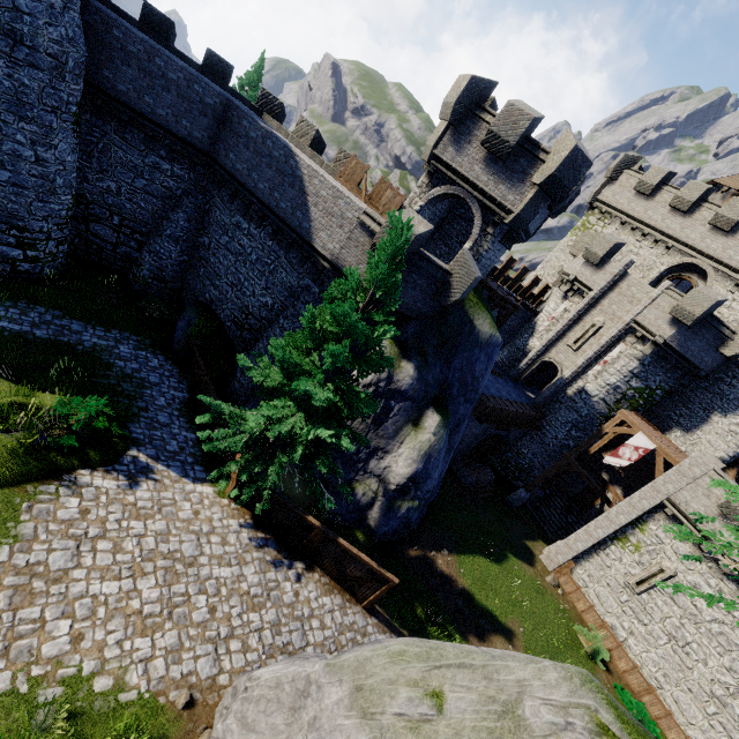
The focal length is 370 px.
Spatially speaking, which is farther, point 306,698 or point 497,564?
point 497,564

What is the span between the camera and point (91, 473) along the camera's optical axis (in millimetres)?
9836

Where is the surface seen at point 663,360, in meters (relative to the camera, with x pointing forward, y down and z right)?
(23.39, -0.55, 18.60)

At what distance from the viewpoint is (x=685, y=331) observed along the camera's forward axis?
2209cm

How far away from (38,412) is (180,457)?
13.3ft

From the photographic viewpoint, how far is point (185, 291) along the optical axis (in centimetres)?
2066

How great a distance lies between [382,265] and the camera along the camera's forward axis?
10.3 meters

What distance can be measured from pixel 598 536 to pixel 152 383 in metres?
24.9

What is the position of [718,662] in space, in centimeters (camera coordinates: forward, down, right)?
(1761, 1395, 1665)

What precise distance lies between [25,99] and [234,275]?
30.1 feet

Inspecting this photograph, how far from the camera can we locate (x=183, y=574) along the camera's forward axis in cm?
938

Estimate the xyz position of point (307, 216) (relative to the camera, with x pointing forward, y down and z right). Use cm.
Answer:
(1594, -660, -266)

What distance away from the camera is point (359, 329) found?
1029 centimetres

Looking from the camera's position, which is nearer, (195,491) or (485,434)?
(195,491)

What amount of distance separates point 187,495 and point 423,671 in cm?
836

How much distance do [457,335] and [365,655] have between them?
1344 centimetres

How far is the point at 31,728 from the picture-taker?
5.96 metres

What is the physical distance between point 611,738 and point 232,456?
10.6 metres

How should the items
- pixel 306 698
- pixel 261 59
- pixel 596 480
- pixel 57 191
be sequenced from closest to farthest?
1. pixel 306 698
2. pixel 57 191
3. pixel 596 480
4. pixel 261 59

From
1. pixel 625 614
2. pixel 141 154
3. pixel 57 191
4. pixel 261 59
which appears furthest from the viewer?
pixel 261 59

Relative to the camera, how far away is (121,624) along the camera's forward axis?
7812mm

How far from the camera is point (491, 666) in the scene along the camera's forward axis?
5.95m

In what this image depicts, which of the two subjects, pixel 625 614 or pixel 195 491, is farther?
pixel 625 614
